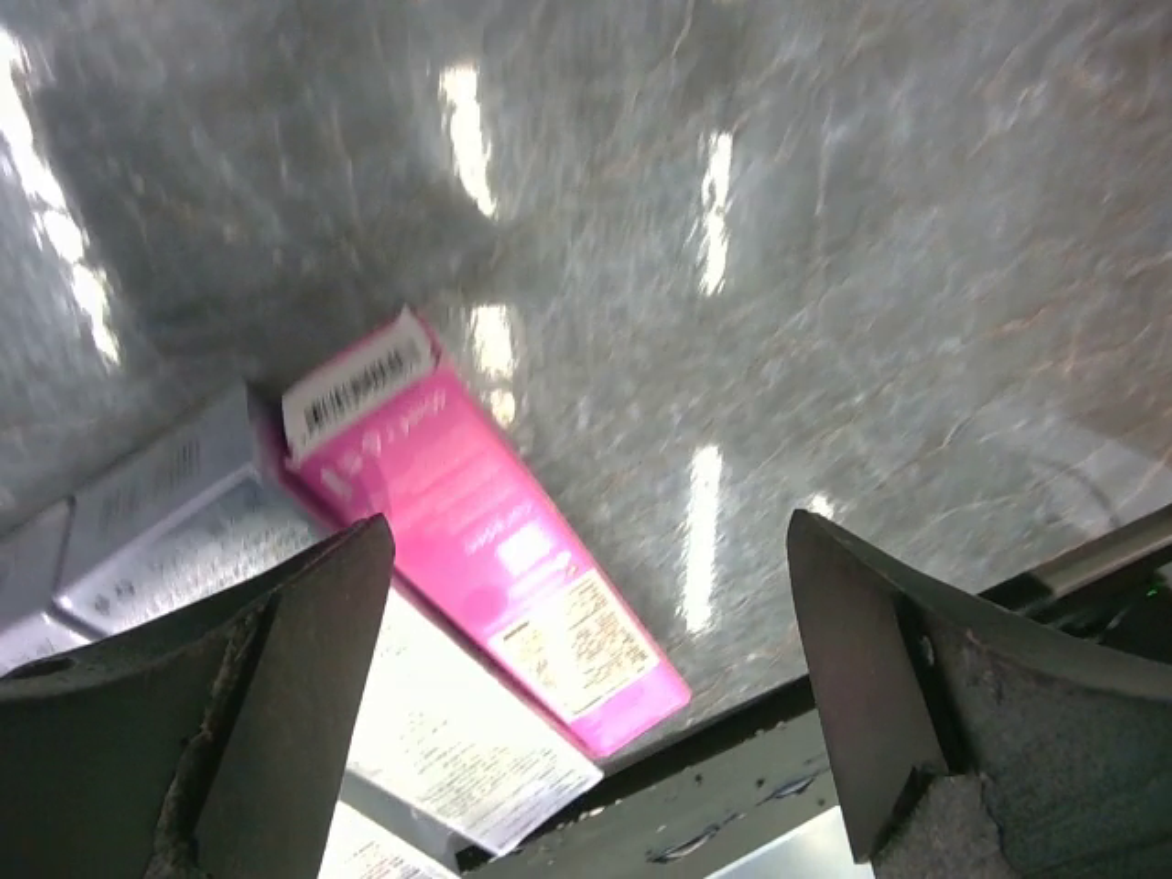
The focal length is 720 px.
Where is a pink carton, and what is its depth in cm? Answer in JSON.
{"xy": [389, 434], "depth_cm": 14.6}
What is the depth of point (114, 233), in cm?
13.6
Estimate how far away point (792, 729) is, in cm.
36.2
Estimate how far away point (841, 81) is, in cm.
18.7
